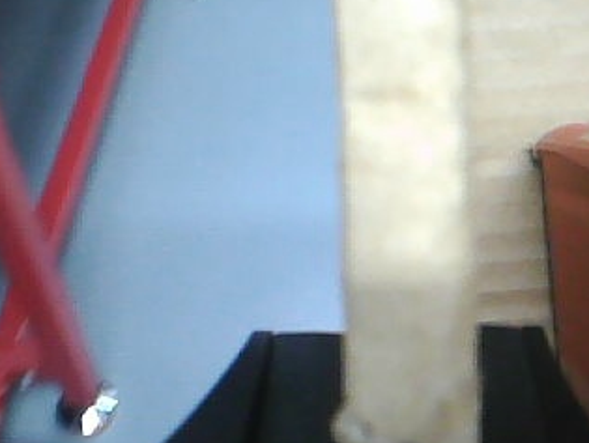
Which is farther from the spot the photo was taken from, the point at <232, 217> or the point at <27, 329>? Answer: The point at <232, 217>
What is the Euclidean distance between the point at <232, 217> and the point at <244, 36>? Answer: 0.36 metres
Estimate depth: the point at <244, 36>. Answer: 1.68 metres
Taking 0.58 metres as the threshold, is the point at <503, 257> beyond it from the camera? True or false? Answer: False
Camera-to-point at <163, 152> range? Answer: 1.59 metres
